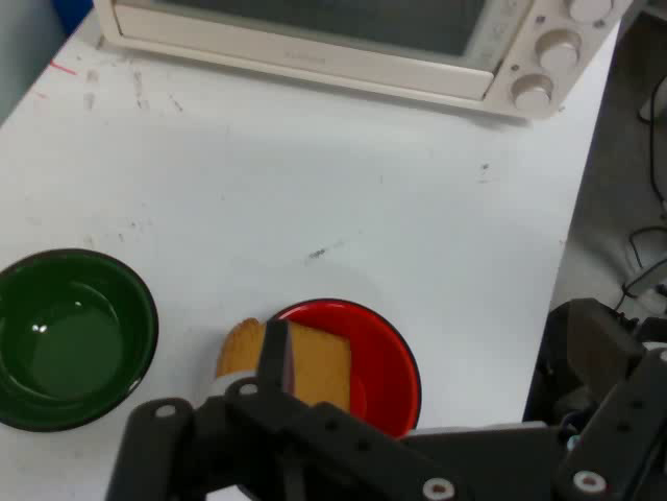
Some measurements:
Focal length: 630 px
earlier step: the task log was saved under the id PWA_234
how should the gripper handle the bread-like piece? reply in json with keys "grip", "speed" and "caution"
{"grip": "light", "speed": "slow", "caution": "it may be soft, so avoid squeezing it or knocking the dish's rim"}
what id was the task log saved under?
the task log was saved under PWA_234.
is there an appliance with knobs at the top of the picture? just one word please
yes
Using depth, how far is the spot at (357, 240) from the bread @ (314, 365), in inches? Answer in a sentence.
distance from the spot at (357, 240) to the bread @ (314, 365) is roughly 6.7 in
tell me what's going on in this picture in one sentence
a dark gripper is at a bread-like piece by a red dish on a white table, with a green dish to the left and a toaster oven at the back.
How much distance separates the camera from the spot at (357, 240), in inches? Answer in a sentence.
In this image, the depth of the spot at (357, 240) is roughly 26.4 in.
